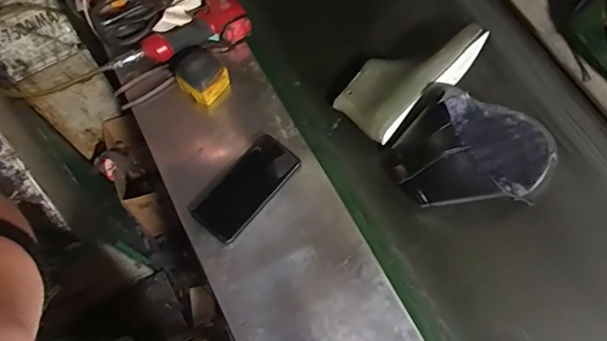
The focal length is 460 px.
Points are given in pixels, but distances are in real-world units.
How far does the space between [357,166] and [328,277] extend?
20.1cm

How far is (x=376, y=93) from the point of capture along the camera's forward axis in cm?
74.1

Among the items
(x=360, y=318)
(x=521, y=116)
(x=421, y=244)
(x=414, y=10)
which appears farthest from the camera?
(x=414, y=10)

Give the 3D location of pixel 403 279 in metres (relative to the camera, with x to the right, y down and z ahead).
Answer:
(0.147, 0.159, 0.681)

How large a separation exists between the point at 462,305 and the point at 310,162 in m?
0.305

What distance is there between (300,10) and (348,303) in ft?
1.964

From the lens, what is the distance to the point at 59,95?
3.650 ft

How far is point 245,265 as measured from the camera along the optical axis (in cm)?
65.6

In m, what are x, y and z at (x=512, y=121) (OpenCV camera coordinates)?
(0.349, -0.082, 0.774)

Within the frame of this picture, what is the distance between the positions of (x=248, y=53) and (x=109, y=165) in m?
0.596

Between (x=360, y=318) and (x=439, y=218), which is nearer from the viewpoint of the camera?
(x=360, y=318)

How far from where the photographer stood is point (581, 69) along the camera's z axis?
80.0cm

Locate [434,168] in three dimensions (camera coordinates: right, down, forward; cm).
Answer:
(18.8, -0.3, 66.4)

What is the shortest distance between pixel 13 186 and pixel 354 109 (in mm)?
593

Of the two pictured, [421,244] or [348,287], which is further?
[421,244]

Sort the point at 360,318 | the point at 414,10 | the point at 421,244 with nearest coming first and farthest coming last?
1. the point at 360,318
2. the point at 421,244
3. the point at 414,10

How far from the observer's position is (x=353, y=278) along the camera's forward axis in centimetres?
64.2

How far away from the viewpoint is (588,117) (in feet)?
2.589

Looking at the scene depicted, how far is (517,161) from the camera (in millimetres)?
744

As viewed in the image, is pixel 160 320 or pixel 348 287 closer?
pixel 348 287

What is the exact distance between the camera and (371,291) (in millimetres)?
640

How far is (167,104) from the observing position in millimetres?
753

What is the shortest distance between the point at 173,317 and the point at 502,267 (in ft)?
3.246
